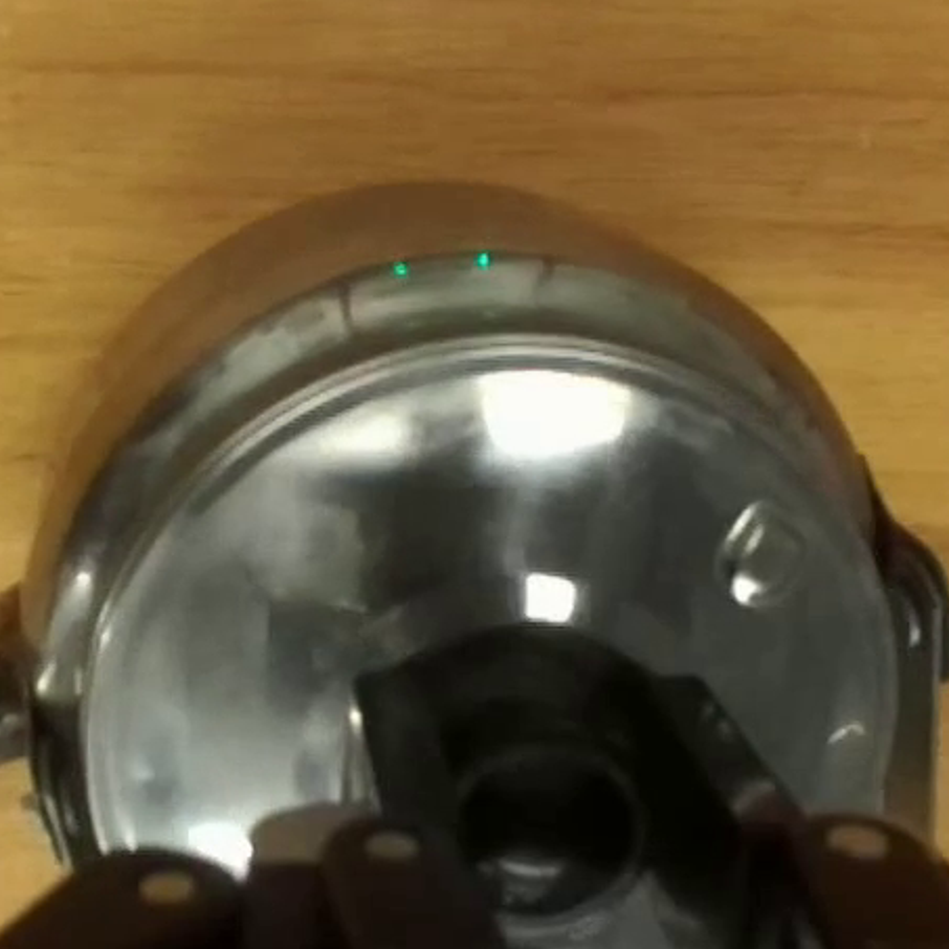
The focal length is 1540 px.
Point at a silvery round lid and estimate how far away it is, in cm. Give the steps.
Location: (510, 476)
Edge pixels: (96, 624), (870, 549)
Apparent size = √((870 - 96)² + (624 - 549)²) = 778 px
Real size ≈ 8.5 cm
Distance = focal length · real size / apparent size = 1540 · 8.5 / 778 = 16.8 cm
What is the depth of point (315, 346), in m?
0.159
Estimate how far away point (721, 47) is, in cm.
22.4
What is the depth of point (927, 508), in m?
0.255
